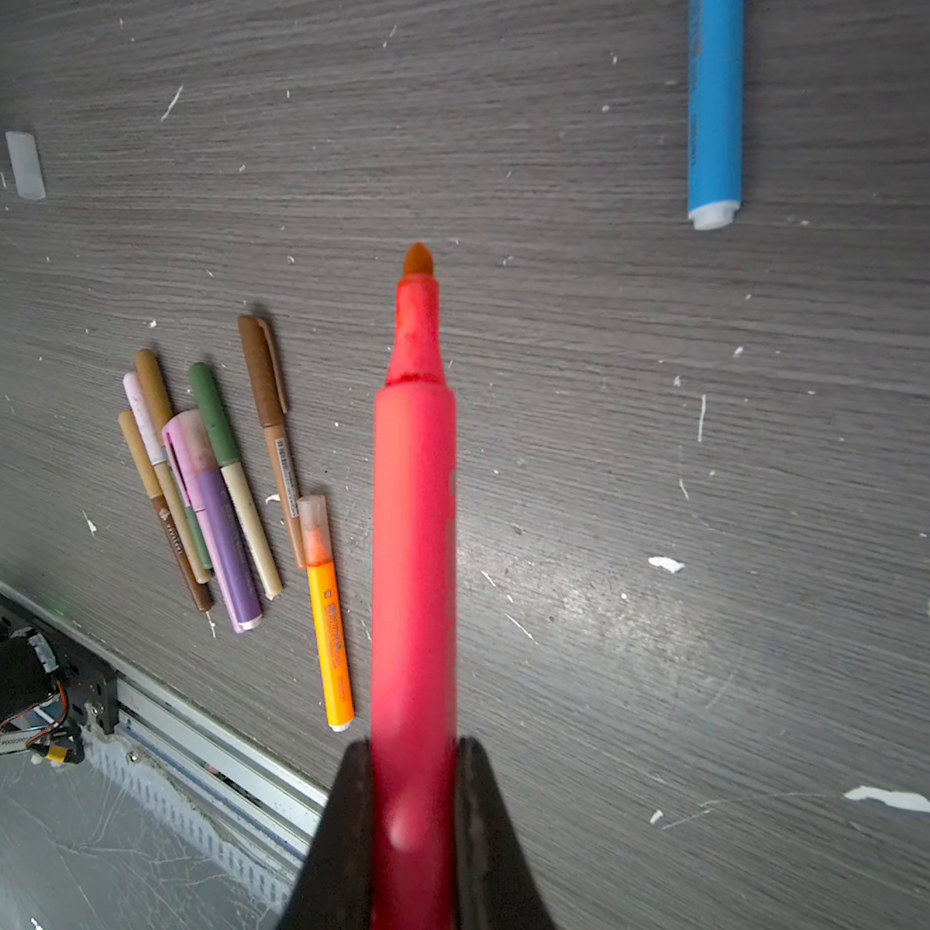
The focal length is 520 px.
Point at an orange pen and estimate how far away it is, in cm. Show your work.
Pixel: (312, 505)
Edge pixels: (310, 495), (342, 730)
Span in the image = √((342 − 310)² + (730 − 495)²) = 237 px
Physical span ≈ 13.7 cm
Distance = focal length × physical span / span in the image = 520 × 13.7 / 237 = 30.1 cm
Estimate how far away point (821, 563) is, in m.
0.188
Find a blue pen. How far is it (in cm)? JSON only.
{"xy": [704, 172], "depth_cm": 17.3}
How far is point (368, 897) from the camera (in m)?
0.063
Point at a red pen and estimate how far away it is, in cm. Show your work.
Pixel: (415, 738)
Edge pixels: (373, 586), (455, 586)
Span in the image = 455 − 373 = 82 px
Physical span ≈ 1.4 cm
Distance = focal length × physical span / span in the image = 520 × 1.4 / 82 = 8.9 cm
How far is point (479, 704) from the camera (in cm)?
27.6
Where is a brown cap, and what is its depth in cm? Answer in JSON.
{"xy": [255, 331], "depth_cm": 28.9}
